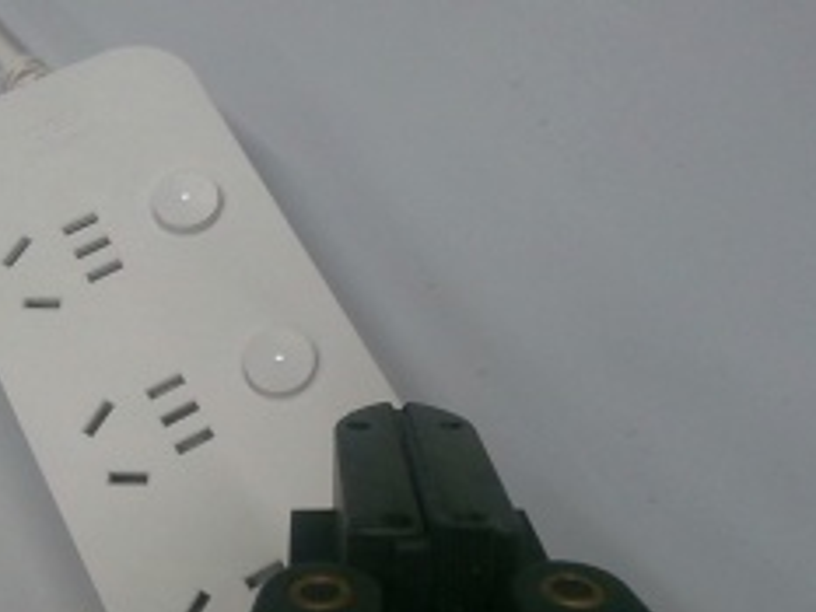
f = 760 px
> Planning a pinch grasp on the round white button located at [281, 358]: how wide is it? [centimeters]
1.4
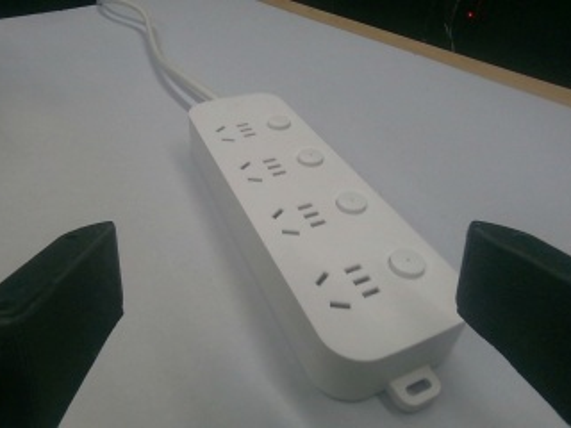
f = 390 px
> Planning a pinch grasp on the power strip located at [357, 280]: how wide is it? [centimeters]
7.5
